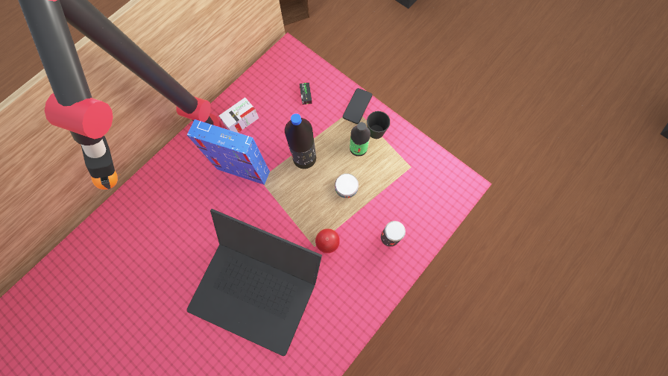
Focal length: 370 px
farther-by the box @ (306, 93) vs the laptop @ (256, 284): 0.2 metres
range to the can @ (393, 233): 1.2 metres
dist pixel (74, 7) to the can @ (393, 233): 1.0 metres
sensor-to-cup @ (378, 124) distance: 1.4 metres
range the cup @ (378, 124) to the box @ (306, 93): 0.3 metres
closest between pixel (74, 7) and pixel (525, 276): Pixel (74, 7)
depth margin pixel (585, 248) over pixel (310, 75): 0.7 metres
